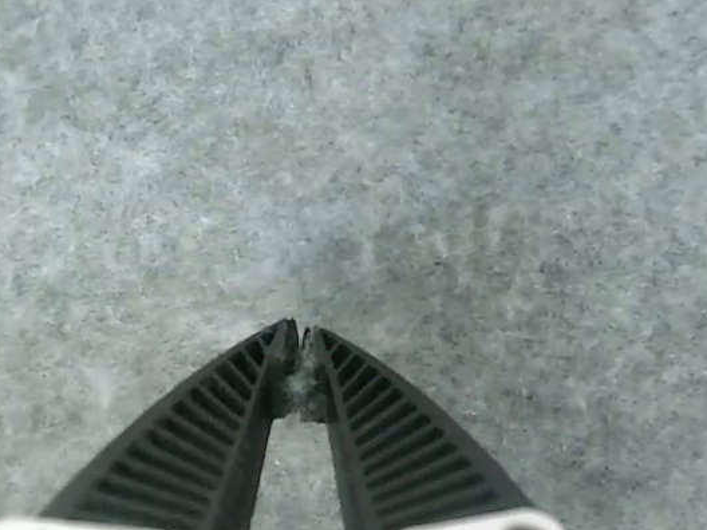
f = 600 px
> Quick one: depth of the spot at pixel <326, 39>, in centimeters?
17.2 centimeters.
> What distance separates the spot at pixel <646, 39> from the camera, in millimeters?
170 millimeters.
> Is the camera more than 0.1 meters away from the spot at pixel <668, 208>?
Yes.
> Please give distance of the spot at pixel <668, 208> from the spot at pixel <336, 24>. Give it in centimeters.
10.5 centimeters.
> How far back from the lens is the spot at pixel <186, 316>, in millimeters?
161 millimeters.
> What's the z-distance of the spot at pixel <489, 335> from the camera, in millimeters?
159 millimeters.
